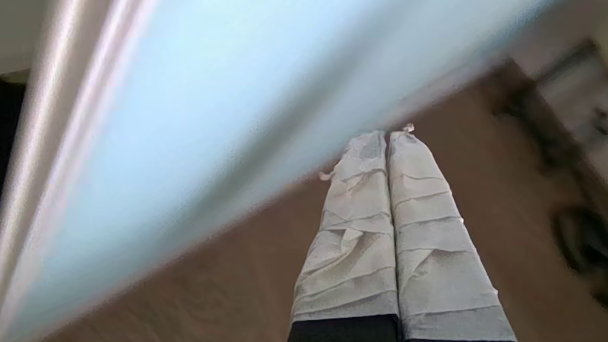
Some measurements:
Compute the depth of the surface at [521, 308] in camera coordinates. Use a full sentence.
The estimated depth of the surface at [521, 308] from the camera is 1.42 m.
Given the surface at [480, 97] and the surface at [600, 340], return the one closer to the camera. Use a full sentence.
Depth-wise, of the surface at [480, 97] and the surface at [600, 340], the nearer is the surface at [600, 340].
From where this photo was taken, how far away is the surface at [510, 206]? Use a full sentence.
From the look of it, the surface at [510, 206] is 1.63 m from the camera.
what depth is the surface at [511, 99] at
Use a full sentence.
In this image, the depth of the surface at [511, 99] is roughly 1.87 m.
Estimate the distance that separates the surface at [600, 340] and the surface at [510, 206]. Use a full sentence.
A straight line from the surface at [600, 340] to the surface at [510, 206] would be 0.50 m long.
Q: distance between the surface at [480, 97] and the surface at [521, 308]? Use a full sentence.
The Euclidean distance from the surface at [480, 97] to the surface at [521, 308] measures 0.84 m.
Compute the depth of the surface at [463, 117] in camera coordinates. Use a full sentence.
Seen from the camera, the surface at [463, 117] lies at a depth of 1.77 m.
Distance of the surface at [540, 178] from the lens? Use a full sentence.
The surface at [540, 178] is at a depth of 1.80 m.
